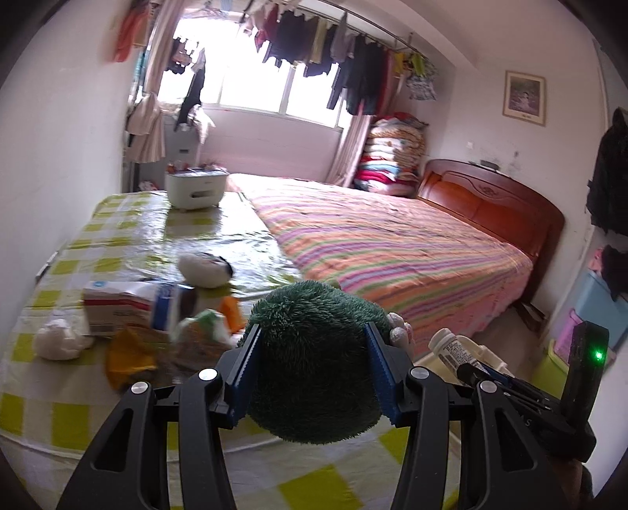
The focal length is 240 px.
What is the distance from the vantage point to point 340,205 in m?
1.146

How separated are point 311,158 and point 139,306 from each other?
300.1 centimetres

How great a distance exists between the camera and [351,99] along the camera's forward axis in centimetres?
219.0

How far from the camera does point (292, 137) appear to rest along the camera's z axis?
261.7 centimetres

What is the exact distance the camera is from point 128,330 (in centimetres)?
20.4

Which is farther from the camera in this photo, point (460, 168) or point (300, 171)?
point (300, 171)

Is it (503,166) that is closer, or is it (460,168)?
(503,166)

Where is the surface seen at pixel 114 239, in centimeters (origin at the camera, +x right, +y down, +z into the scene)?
(-47.5, -6.3, 42.5)

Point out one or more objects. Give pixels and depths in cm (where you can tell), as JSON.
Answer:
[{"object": "yellow-checked tablecloth", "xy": [59, 415]}, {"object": "fuzzy dark green plush toy", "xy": [314, 353], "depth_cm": 9.9}]

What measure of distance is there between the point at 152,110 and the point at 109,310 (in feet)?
5.395

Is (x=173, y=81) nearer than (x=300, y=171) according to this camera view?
Yes

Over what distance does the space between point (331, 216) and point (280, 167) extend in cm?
215.8

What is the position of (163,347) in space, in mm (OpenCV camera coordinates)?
(-169, 91, 221)

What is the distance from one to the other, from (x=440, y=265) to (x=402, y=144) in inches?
88.90

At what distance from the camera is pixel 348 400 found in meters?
0.099

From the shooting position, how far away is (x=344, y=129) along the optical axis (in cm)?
278.9

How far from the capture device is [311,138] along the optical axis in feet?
8.925

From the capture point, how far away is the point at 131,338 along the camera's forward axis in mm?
200
